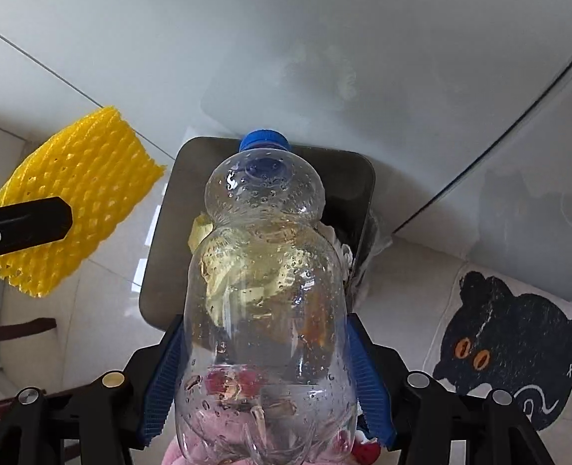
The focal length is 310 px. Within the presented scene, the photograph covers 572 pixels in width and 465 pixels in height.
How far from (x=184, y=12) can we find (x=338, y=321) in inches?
6.26

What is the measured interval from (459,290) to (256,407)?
24.04 inches

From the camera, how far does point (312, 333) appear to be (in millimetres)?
84

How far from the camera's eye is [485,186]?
20.8 centimetres

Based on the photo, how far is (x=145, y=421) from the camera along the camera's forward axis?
0.194ft

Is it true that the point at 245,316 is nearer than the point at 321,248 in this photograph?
Yes

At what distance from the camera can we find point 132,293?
674 mm

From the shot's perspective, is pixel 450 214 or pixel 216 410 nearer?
pixel 216 410

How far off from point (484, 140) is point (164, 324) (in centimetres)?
30.5

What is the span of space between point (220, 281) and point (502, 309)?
26.42 inches

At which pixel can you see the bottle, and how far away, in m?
(264,296), 0.089 m

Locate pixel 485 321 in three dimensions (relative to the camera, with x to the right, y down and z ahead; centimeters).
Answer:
(42.9, 18.3, 53.2)

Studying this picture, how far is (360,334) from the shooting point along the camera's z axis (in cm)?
9.6

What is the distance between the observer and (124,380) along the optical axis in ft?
0.21

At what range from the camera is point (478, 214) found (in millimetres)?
272

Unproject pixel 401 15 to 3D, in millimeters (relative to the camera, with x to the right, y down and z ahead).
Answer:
(47, -85, 92)

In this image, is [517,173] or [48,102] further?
[48,102]

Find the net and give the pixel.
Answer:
[79, 202]

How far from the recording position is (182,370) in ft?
0.28

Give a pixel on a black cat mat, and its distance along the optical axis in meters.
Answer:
[513, 341], 0.511 meters
